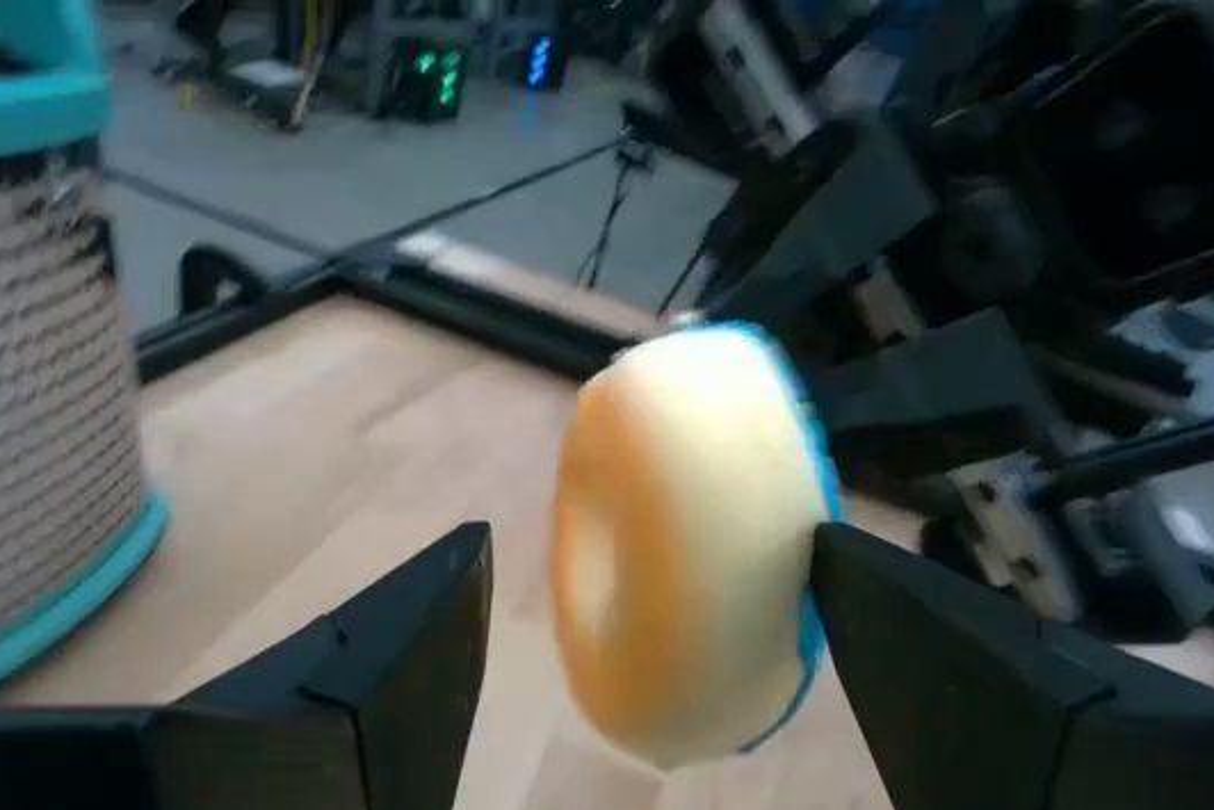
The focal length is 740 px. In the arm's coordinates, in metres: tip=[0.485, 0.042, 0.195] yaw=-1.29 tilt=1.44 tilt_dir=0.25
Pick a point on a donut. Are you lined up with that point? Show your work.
Donut: pixel (694, 537)
Spot straight below the gripper: (651, 547)
Offset right in the picture ≈ 0.004 m
Offset up in the picture ≈ -0.003 m
Picture right, in the arm's axes = (cos(yaw), sin(yaw)) = (cos(-1.29), sin(-1.29)) = (0.277, -0.961)
Picture up, in the arm's axes = (-sin(yaw), cos(yaw)) = (0.961, 0.277)
Move = offset right * picture right + offset up * picture up = 0.004 * (0.277, -0.961) + (-0.003) * (0.961, 0.277) = (-0.002, -0.005) m
New position = tip + move = (0.485, 0.042) + (-0.002, -0.005) = (0.483, 0.037) m
Length of the move = sqrt((-0.002)^2 + (-0.005)^2) = 0.005 m
Lined up (within 0.02 m)? 0.005 < 0.02, so yes
